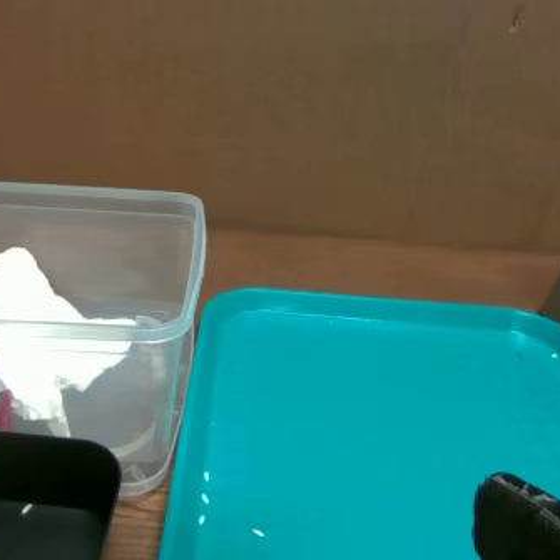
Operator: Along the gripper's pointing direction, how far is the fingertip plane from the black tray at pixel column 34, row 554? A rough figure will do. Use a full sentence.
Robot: To be level with the black tray, the gripper must still advance 11cm.
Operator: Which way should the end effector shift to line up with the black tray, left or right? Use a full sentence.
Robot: Aligning the TCP with the black tray requires a shift to the left.
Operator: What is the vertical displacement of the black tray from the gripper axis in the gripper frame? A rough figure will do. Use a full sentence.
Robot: In the wrist camera image, the vertical offset of the black tray from the gripper's pointing line is 15cm down.
